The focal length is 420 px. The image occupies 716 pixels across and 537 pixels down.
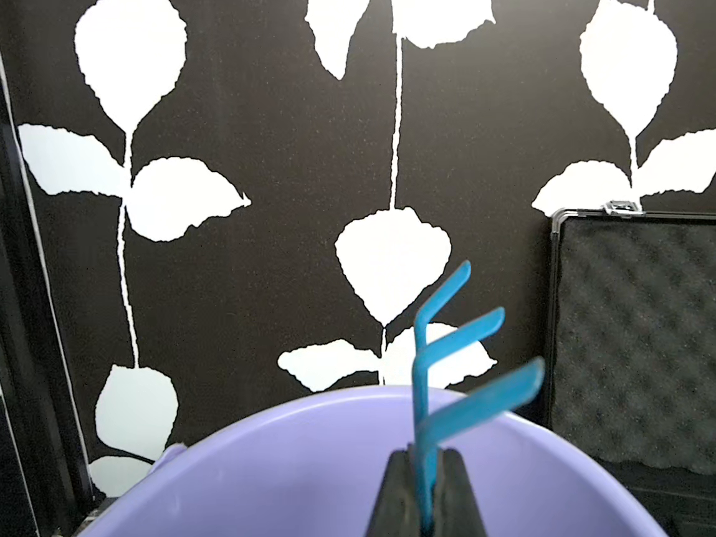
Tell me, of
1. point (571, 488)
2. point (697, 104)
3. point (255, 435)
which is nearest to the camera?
point (571, 488)

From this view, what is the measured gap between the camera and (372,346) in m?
0.396

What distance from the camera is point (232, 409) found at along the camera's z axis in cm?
42.7

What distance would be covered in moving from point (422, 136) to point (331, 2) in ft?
0.384

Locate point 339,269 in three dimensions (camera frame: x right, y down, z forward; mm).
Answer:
(-13, -1, 377)

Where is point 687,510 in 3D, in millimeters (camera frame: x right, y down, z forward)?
(258, 178, 306)

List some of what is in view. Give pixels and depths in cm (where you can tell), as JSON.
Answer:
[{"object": "light-blue three-pronged rake", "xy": [468, 407]}, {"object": "purple bucket", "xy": [259, 483], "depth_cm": 21.4}]

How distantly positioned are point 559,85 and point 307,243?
0.245 m

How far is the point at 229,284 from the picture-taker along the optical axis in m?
0.390

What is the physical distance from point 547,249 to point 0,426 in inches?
18.72

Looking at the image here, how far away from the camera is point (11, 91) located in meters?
0.360

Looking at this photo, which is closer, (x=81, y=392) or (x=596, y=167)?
(x=596, y=167)

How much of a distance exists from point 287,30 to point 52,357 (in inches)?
12.92

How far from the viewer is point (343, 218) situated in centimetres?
36.3

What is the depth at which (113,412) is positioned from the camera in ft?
1.434

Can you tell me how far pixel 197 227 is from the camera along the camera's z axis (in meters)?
0.378

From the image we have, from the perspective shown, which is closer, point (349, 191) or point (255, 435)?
point (255, 435)

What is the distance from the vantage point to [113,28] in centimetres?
33.7
